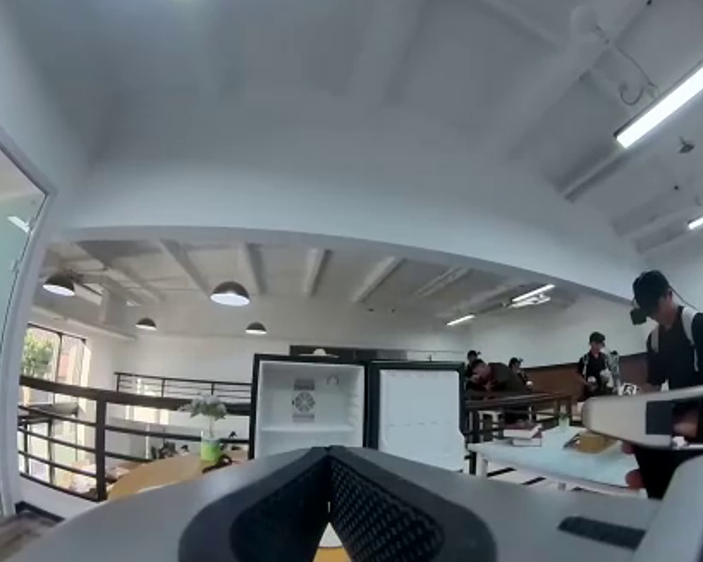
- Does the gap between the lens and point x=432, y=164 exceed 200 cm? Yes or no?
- yes
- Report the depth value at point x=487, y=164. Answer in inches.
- 106.2 in
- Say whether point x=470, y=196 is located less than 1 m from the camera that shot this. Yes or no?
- no
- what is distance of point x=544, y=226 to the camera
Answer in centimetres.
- 263.6 cm
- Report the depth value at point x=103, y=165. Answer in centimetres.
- 160.5 cm
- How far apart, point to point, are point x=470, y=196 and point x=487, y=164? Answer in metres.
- 0.698 m
